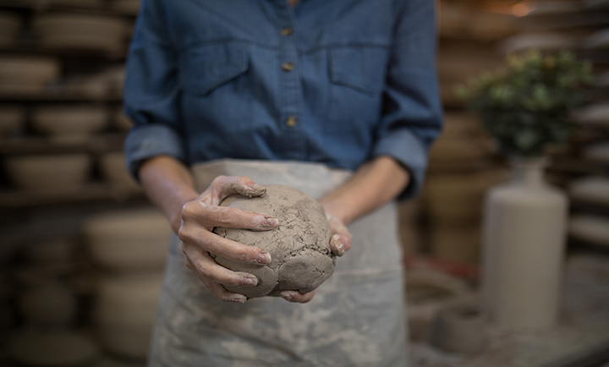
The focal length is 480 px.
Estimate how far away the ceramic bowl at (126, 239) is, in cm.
203.9
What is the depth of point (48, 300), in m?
2.230
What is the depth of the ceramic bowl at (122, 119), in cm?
247.7
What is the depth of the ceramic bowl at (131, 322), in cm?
200.2
